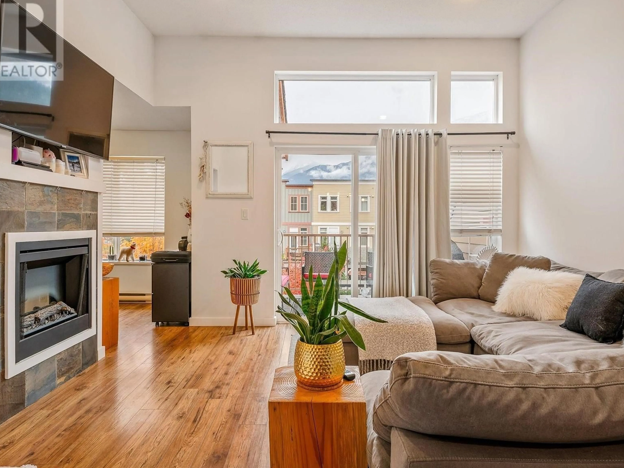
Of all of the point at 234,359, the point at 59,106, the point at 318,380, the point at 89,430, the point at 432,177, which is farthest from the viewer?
the point at 432,177

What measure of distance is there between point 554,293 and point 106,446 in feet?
9.24

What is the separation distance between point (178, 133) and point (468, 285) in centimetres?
407

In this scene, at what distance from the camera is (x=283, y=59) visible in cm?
393

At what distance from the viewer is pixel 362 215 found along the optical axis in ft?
13.5

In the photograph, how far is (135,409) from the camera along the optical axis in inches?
83.8

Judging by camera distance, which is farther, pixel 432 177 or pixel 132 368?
pixel 432 177

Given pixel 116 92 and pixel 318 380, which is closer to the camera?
pixel 318 380

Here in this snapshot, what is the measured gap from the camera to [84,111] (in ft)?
8.63

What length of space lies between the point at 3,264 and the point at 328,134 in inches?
117

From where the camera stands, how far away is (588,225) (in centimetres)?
289

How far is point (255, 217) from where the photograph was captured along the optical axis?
12.9 feet

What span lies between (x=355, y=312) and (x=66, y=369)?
95.7 inches

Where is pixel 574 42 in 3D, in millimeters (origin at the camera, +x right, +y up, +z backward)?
(2173, 1583, -3028)

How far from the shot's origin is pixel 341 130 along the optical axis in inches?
156

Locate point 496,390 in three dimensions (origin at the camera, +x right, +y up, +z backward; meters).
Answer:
(0.38, -0.32, -0.75)

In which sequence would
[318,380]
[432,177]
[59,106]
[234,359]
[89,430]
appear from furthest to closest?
1. [432,177]
2. [234,359]
3. [59,106]
4. [89,430]
5. [318,380]

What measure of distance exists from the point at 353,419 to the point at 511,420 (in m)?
0.45

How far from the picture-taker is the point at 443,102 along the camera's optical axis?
3.96 meters

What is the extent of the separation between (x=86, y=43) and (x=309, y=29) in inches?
80.6

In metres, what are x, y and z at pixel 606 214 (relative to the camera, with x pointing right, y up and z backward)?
(2.18, 0.15, -2.71)

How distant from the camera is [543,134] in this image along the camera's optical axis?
3.50m

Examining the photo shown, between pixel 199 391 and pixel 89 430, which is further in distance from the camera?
pixel 199 391
